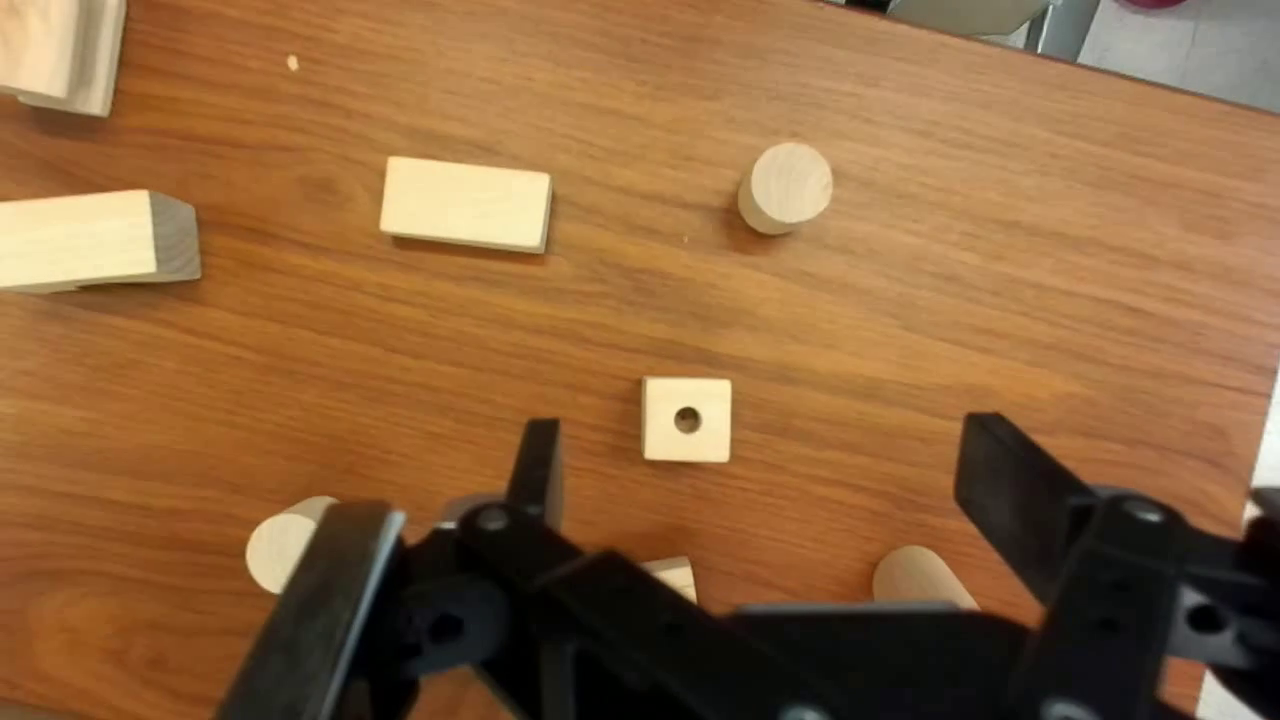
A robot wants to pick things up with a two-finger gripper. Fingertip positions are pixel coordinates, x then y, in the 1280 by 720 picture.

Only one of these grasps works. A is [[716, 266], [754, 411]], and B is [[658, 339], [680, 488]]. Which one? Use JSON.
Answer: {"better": "B", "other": "slips"}

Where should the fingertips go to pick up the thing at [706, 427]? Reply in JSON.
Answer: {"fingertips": [[614, 413], [748, 412]]}

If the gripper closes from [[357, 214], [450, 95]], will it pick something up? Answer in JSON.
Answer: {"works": false, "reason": "slips"}

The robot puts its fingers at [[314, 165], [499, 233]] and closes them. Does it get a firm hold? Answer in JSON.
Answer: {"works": false, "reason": "finger_hits_object"}

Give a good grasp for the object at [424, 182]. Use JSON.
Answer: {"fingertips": [[466, 275], [480, 144]]}

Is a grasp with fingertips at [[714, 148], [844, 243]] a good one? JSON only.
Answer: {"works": true}

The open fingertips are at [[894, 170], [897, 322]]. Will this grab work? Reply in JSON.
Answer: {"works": false, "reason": "misses"}

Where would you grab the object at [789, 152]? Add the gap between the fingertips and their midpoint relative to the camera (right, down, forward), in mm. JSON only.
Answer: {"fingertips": [[728, 155], [825, 243]], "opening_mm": 50, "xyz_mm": [52, -62, 278]}

